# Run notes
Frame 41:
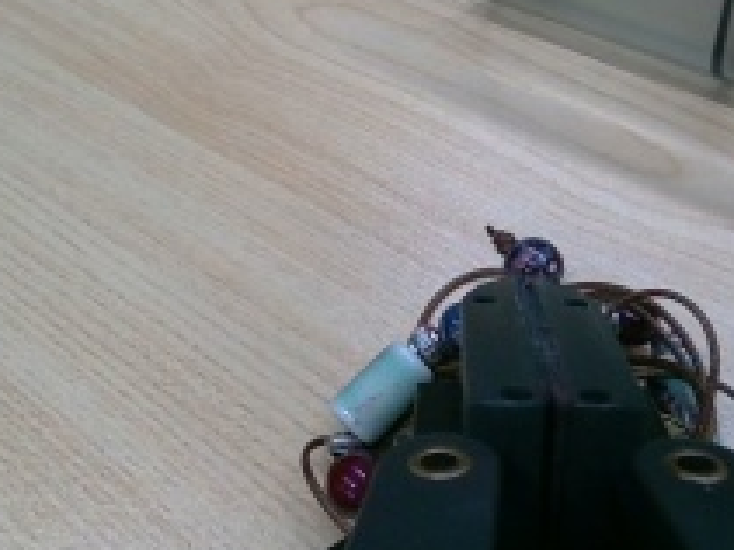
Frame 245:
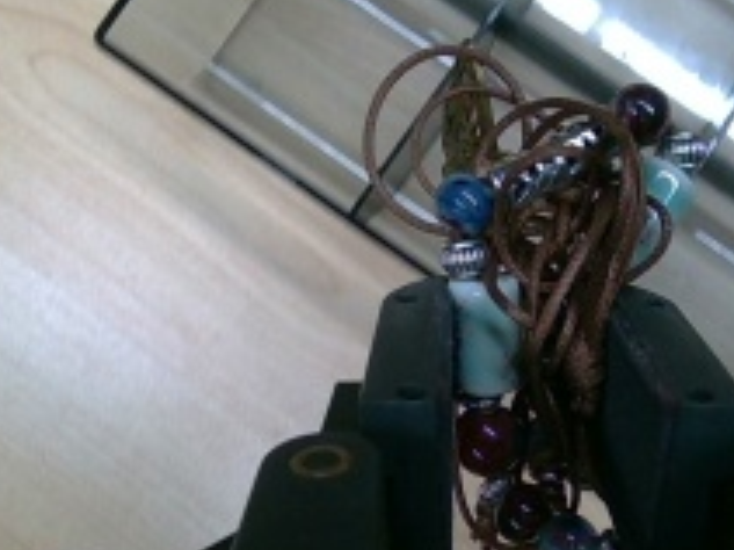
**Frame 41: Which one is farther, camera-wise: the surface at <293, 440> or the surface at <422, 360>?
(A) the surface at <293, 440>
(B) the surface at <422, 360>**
(A) the surface at <293, 440>

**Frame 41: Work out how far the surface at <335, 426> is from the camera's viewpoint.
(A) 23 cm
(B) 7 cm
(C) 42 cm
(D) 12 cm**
(D) 12 cm

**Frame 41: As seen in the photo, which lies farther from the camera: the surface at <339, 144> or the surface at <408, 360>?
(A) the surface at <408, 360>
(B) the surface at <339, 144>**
(B) the surface at <339, 144>

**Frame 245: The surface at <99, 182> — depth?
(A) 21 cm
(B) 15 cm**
(A) 21 cm

